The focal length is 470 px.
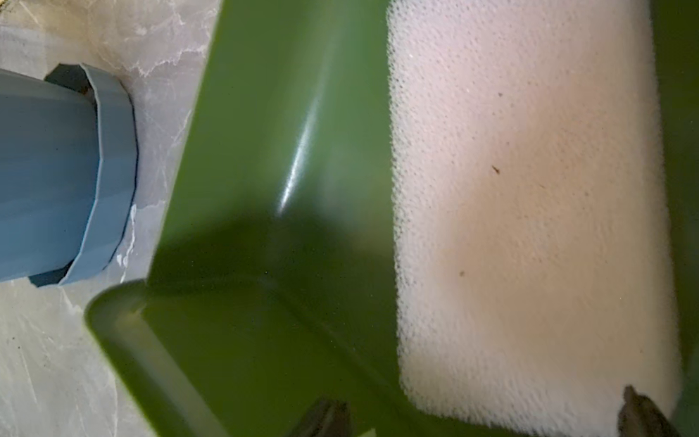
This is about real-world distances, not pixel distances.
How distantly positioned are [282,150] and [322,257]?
0.046 metres

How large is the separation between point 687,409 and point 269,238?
0.564 ft

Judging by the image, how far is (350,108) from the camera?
0.197 meters

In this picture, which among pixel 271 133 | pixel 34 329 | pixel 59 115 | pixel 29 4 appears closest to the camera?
pixel 271 133

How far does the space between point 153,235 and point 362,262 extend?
0.162 meters

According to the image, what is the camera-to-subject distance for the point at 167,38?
1.012ft

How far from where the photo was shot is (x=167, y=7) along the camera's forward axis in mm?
310

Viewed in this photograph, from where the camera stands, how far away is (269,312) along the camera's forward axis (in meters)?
0.213

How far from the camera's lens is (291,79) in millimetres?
201

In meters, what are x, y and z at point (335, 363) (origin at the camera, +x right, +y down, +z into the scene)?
(-0.003, 0.050, 0.194)

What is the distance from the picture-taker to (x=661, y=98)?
11.1 centimetres

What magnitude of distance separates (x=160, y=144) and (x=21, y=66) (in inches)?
9.94

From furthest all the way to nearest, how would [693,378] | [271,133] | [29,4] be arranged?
[29,4]
[271,133]
[693,378]

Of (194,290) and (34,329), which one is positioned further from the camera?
(34,329)

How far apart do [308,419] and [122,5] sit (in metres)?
0.338

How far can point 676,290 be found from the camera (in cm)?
11.2

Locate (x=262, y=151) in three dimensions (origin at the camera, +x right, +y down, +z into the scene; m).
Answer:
(-0.033, -0.027, 0.210)

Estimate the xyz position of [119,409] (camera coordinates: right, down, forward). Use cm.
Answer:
(-12.4, 9.9, 33.1)

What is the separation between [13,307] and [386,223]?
38.7 cm

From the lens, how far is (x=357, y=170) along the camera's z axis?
7.66 inches

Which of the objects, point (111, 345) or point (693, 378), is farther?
point (111, 345)

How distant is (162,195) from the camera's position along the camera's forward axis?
305 millimetres
